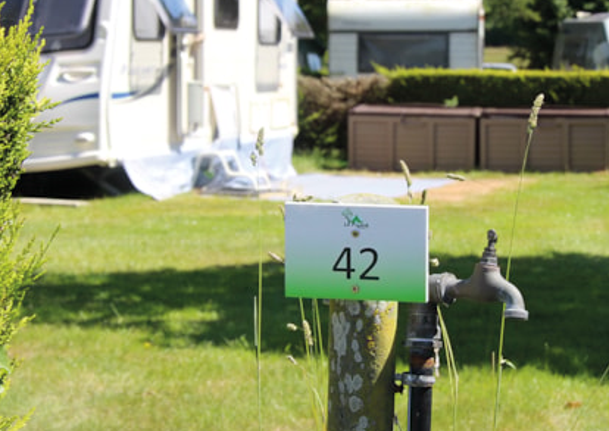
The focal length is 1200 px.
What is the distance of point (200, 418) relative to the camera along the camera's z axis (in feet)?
16.2

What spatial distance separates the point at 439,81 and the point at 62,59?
7.19 meters

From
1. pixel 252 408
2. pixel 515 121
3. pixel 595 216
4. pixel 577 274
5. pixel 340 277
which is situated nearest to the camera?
pixel 340 277

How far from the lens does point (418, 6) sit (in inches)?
780

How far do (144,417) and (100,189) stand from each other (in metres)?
8.55

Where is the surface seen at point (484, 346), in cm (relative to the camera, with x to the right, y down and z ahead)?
(91, 66, 606)

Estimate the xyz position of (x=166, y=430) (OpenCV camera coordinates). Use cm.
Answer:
(-55, 86, 483)

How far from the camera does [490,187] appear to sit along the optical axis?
46.3 ft

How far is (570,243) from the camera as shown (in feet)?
31.8

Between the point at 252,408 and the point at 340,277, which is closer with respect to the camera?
the point at 340,277

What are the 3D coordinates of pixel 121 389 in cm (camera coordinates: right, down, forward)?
(-82, 78, 542)

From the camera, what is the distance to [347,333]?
108 inches

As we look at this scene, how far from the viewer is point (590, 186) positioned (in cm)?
1419

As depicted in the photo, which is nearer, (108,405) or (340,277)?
(340,277)

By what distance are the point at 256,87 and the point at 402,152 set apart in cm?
262

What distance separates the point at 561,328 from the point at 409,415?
13.1ft

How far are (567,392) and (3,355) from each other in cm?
305

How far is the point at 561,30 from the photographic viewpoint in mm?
23562

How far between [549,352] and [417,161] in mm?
10331

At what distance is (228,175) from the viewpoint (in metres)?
13.3

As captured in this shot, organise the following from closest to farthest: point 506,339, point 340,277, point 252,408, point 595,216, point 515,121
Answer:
point 340,277 < point 252,408 < point 506,339 < point 595,216 < point 515,121

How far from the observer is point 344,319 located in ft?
8.94

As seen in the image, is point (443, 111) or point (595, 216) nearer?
point (595, 216)
